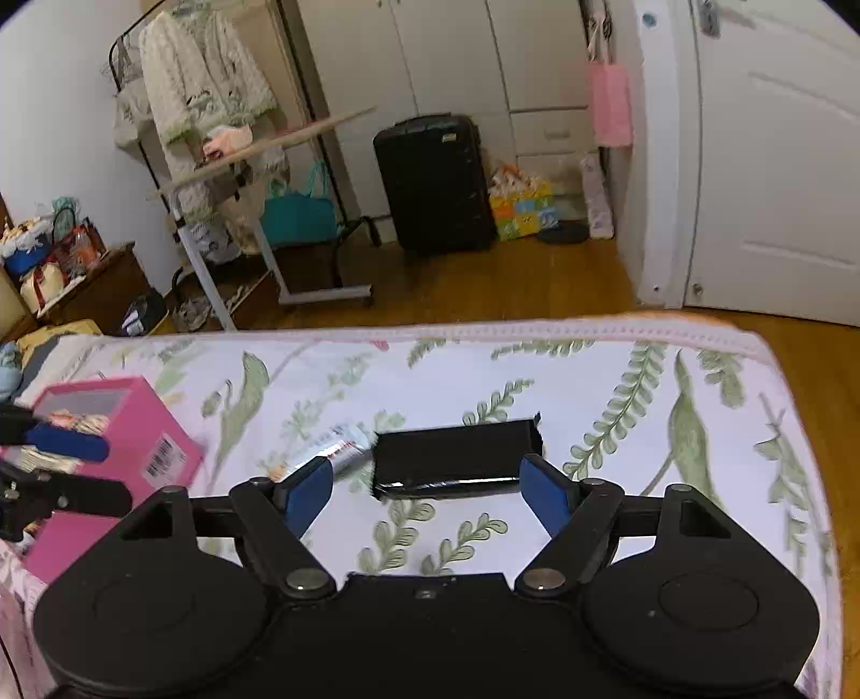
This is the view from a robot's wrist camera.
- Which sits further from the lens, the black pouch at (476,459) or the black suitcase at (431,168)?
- the black suitcase
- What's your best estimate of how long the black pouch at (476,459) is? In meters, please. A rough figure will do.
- 0.12 meters
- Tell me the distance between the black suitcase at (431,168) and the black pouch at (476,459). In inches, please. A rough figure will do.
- 51 inches
